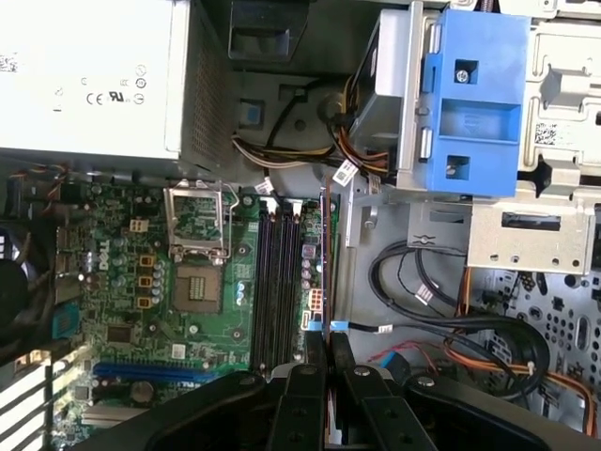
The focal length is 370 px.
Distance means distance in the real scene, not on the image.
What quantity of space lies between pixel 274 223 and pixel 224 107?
10.2cm

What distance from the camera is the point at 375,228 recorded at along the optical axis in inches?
13.24

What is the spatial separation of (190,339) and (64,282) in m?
0.121

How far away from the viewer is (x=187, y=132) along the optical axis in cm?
18.7

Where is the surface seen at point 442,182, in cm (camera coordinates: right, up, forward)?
(6.5, 2.1, 16.9)

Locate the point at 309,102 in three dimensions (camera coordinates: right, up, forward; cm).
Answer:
(0.7, 11.2, 32.7)

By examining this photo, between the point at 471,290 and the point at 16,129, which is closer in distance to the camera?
the point at 16,129

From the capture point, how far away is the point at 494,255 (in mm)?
180

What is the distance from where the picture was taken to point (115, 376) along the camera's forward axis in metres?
0.328

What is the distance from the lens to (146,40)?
17.7 centimetres

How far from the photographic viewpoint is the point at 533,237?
17.9 centimetres

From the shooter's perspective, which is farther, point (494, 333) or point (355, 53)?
point (494, 333)

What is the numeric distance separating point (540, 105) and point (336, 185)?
17.6cm

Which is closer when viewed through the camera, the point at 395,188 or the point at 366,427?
the point at 366,427

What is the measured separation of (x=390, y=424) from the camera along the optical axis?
0.082 m

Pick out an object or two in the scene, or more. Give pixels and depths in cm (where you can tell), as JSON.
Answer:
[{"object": "ram", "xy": [324, 255]}, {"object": "board", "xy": [122, 310], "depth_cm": 32.7}]

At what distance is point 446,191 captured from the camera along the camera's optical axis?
170 millimetres

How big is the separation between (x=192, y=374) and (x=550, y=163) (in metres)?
0.310
